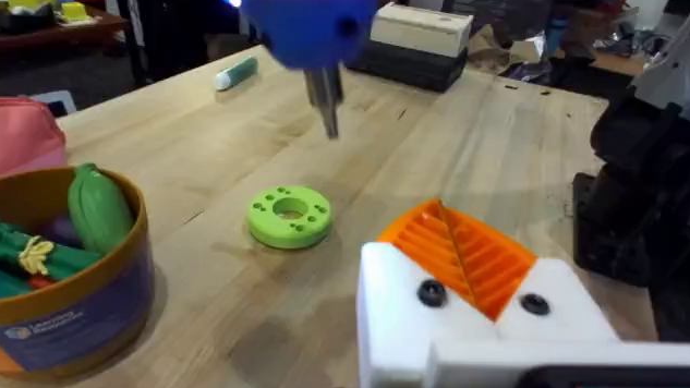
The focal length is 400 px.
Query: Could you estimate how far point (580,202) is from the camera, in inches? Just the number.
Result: 19.3
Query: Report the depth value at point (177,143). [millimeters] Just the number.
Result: 549
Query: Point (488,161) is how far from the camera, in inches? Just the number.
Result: 22.8
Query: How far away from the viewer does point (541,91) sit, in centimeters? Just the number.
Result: 85.4
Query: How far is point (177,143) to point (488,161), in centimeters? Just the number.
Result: 44.3
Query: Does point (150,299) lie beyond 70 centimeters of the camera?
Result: no
